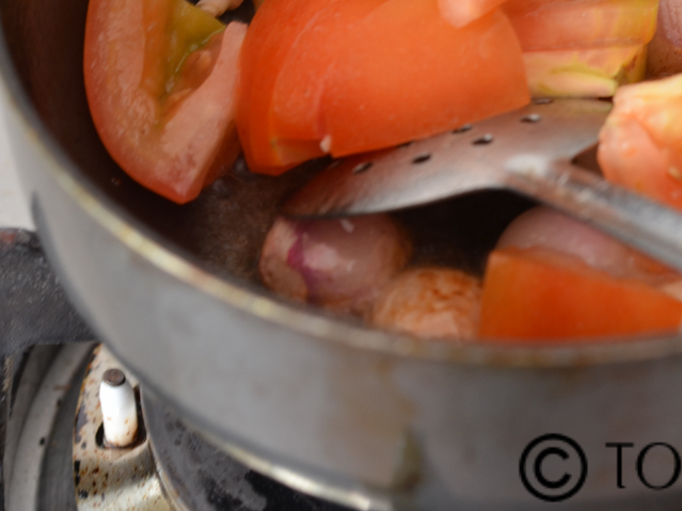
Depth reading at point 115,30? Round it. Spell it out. ten inches
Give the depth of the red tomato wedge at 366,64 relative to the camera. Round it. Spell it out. ten inches
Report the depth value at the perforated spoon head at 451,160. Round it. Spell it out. nine inches
